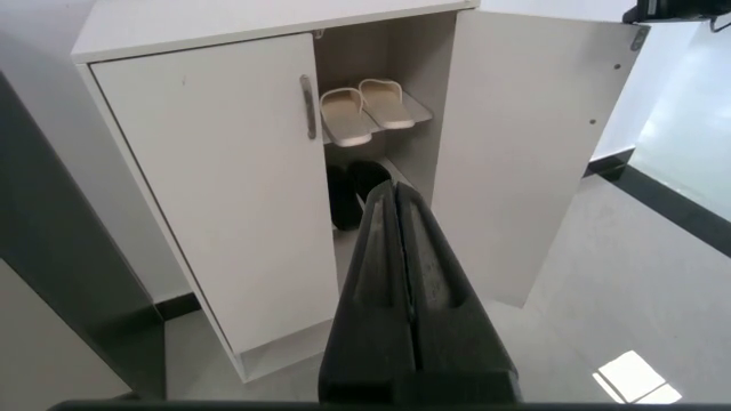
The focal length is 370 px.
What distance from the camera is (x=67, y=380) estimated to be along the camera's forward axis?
2.192 ft

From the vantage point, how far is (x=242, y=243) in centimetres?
63.2

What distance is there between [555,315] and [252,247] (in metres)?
0.875

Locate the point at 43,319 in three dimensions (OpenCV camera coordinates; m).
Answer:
(-0.480, 0.167, 0.565)

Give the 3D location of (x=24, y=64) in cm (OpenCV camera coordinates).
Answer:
(-54.5, -23.1, 60.8)

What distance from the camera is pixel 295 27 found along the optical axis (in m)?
0.456

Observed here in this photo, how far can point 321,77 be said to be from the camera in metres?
0.815

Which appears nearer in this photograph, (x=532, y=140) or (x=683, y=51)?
(x=532, y=140)

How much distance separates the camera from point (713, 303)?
1.115m

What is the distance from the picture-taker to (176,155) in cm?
49.0

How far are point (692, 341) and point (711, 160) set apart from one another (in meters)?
0.706

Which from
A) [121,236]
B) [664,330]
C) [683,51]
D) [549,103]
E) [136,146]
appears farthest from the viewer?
[683,51]

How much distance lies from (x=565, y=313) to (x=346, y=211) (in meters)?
0.720

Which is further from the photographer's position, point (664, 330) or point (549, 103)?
point (664, 330)

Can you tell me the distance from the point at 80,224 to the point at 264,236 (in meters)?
0.376

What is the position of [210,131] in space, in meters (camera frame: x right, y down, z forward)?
(-0.198, -0.100, 0.490)

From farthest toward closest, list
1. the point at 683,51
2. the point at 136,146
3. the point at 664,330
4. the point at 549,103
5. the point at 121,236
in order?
the point at 683,51, the point at 664,330, the point at 121,236, the point at 549,103, the point at 136,146

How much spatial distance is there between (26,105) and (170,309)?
61.5 cm

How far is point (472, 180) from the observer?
0.717 m

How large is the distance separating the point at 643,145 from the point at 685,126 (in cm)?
16.7

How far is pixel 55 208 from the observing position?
2.093ft

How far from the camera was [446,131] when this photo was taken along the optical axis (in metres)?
0.677

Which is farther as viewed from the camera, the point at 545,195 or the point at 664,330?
the point at 664,330
